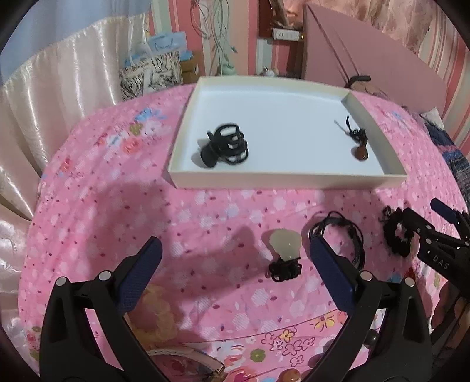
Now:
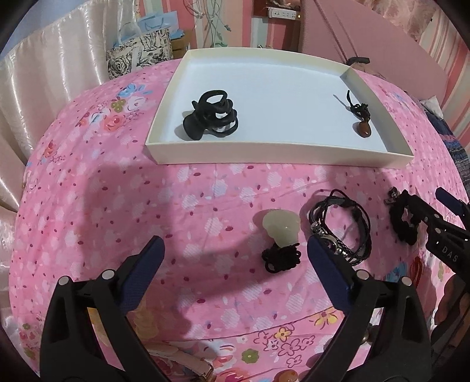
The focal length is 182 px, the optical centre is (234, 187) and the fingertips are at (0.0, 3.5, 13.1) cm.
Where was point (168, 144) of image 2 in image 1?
[188, 172]
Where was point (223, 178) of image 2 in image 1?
[235, 202]
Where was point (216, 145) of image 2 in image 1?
[230, 174]
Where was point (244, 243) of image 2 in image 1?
[253, 258]
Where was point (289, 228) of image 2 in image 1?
[292, 244]
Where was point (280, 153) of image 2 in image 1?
[285, 180]
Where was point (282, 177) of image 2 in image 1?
[286, 201]
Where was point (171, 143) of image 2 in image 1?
[190, 171]
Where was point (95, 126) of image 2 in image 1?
[115, 148]
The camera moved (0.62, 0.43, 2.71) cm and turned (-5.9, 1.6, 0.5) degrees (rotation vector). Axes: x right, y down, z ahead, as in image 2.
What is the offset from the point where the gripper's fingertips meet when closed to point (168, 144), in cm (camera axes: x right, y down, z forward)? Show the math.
Same point in image 1: (188, 172)
Lens distortion: too large to triangulate
Depth by eye ≈ 14.5 cm
Right of the camera ≈ -5.6 cm
Down from the camera ≈ -3.7 cm
Offset = (right, down, depth) - fingertips = (-5.6, -3.7, 14.5) - (0.0, 3.5, 13.1) = (-5.6, -7.2, 1.4) cm
Is that point where the fingertips would close? no
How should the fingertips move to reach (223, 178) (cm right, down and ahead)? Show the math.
Same point in image 1: (235, 202)
Lens distortion: small
Corrected for the turn = (235, 202) rotated by (5.9, -1.6, -0.5) degrees = (230, 183)
Parallax in x = 230 - 223 = 7 px, too small to triangulate
Depth by eye ≈ 16.9 cm
Right of the camera = (x - centre x) × depth / focal length = (223 - 234) × 16.9 / 182 = -1.0 cm
Down from the camera = (y - centre y) × depth / focal length = (178 - 187) × 16.9 / 182 = -0.8 cm
Offset = (right, down, depth) - fingertips = (-1.0, -0.8, 16.9) - (0.0, 3.5, 13.1) = (-1.0, -4.3, 3.8) cm
Is that point where the fingertips would close? no
